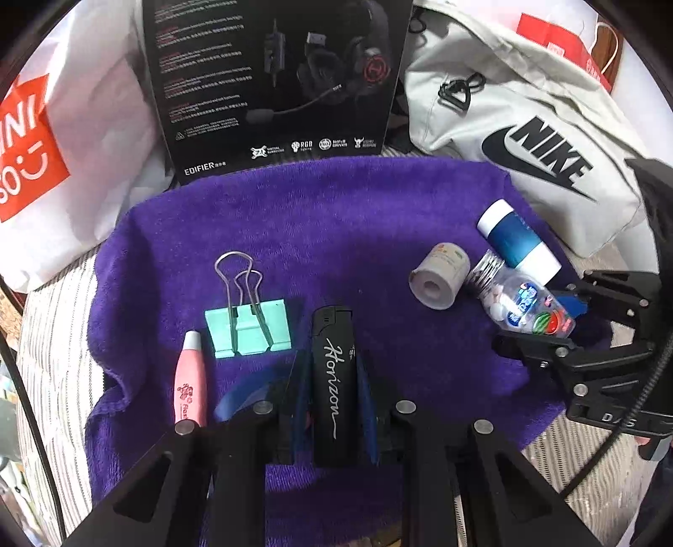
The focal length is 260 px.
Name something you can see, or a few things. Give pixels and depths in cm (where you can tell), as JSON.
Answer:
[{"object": "purple towel", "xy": [336, 219], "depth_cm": 18.1}, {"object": "black headset box", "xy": [273, 85], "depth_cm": 15.2}, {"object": "teal binder clip", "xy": [248, 327], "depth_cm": 12.2}, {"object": "white-and-red shopping bag", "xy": [64, 146]}]

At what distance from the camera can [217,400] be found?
0.377ft

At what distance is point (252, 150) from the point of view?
0.20m

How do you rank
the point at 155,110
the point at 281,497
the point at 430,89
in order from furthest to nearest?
1. the point at 430,89
2. the point at 155,110
3. the point at 281,497

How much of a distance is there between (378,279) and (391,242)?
3.4 centimetres

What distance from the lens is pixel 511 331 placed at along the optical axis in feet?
0.41

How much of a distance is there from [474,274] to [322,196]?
0.12 metres

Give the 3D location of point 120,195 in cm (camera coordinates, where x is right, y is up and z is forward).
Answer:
(-17.1, 7.9, 14.5)

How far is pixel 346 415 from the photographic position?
0.346ft

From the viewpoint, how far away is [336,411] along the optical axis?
10.6 centimetres

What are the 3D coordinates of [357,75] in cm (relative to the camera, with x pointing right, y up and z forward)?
(2.1, 18.4, 16.2)

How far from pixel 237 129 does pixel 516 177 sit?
0.27 meters

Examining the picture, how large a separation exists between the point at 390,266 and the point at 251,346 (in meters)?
0.10

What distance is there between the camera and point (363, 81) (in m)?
0.17

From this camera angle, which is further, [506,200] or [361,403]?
[506,200]

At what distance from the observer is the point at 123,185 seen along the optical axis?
144 millimetres

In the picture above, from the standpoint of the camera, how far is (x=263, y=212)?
170 mm

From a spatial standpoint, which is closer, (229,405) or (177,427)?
(177,427)
